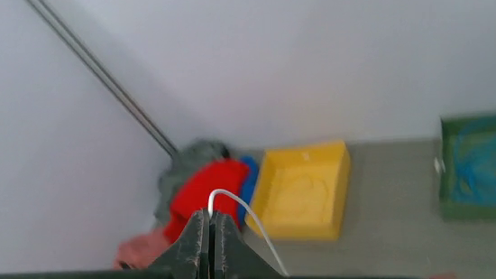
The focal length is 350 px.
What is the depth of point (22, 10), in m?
0.776
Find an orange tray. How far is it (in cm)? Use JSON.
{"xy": [298, 198], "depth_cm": 77.2}
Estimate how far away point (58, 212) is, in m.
0.844
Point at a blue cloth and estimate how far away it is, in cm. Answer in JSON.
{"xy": [247, 190], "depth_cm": 79.9}
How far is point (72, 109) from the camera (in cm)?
87.0
